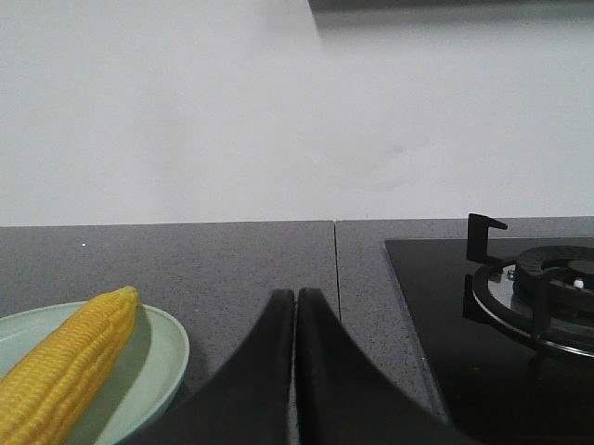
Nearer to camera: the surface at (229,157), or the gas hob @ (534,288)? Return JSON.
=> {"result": "gas hob @ (534,288)"}
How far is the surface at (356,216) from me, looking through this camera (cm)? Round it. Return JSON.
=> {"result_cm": 67}
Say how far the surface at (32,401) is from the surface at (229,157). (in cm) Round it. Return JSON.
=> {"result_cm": 46}
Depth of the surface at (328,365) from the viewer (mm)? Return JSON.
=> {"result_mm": 80}
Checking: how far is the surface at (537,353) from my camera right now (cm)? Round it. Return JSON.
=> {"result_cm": 33}
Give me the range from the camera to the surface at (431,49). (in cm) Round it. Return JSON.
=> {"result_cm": 60}
